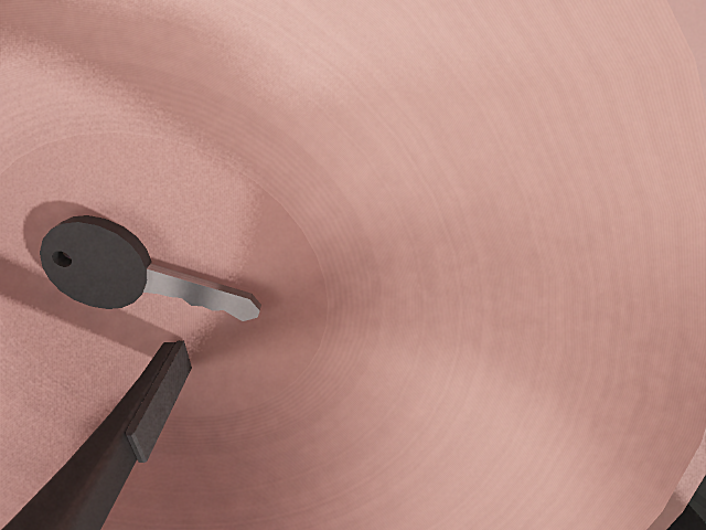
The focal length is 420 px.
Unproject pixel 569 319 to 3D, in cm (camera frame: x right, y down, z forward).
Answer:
(3.3, 0.8, 6.3)

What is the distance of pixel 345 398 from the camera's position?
0.112m

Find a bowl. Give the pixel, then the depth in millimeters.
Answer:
(380, 250), 88 millimeters

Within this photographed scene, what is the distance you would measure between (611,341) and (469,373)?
1.33 inches

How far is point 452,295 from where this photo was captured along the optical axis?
82 millimetres

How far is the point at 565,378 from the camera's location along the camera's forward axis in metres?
0.068

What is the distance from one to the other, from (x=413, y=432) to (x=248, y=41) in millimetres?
90

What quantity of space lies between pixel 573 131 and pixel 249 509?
12.7 centimetres

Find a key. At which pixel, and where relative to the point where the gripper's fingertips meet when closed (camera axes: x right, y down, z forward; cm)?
(126, 271), offset (-5.2, -2.2, -1.6)

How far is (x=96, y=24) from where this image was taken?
0.064m

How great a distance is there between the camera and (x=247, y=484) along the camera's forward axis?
122mm

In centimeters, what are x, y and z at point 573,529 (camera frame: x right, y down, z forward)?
(3.9, 4.7, 7.4)

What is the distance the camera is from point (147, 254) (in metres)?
0.092

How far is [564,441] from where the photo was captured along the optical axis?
0.073 meters

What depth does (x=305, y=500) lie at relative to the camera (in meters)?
0.118
